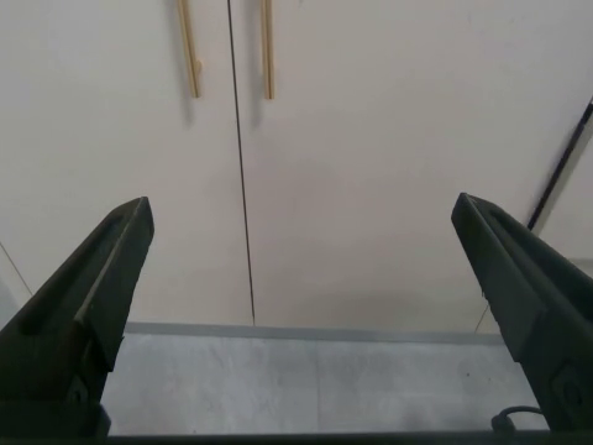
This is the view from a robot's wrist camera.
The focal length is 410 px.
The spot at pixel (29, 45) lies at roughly 0.45m from the camera.
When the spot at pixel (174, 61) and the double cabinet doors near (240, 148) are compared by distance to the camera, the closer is the spot at pixel (174, 61).
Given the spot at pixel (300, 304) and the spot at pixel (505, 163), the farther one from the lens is the spot at pixel (300, 304).
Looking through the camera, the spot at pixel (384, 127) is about 0.50m away.
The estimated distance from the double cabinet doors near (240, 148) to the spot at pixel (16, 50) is 0.28m.
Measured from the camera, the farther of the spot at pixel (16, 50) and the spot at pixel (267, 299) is the spot at pixel (267, 299).
